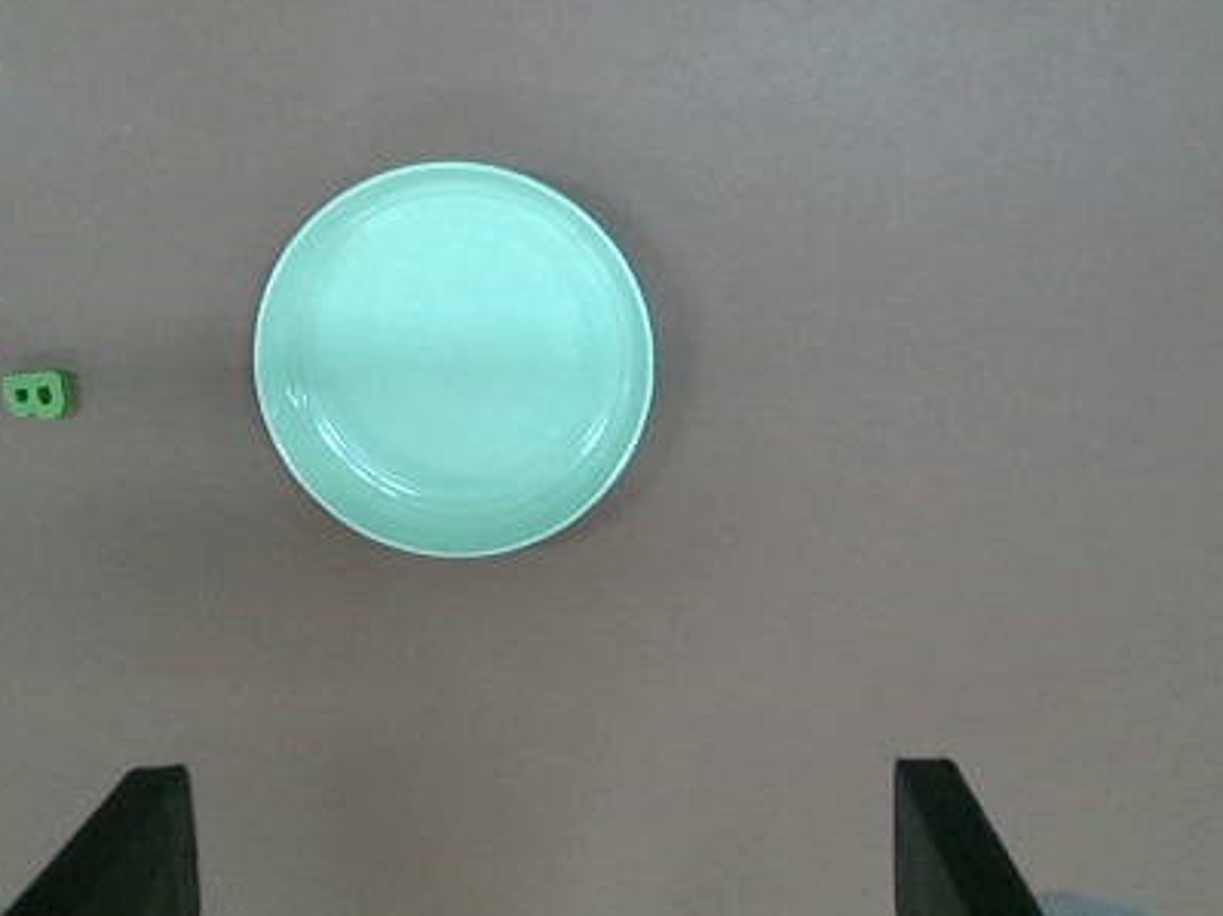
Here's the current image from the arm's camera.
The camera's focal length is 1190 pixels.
Input: I'm about to grab the mint green plate. How wide is it? Answer in a sentence.
Output: That'd be about 196mm.
Input: What's the depth of the mint green plate in this frame? Tell me briefly.
Output: Approximately 609mm.
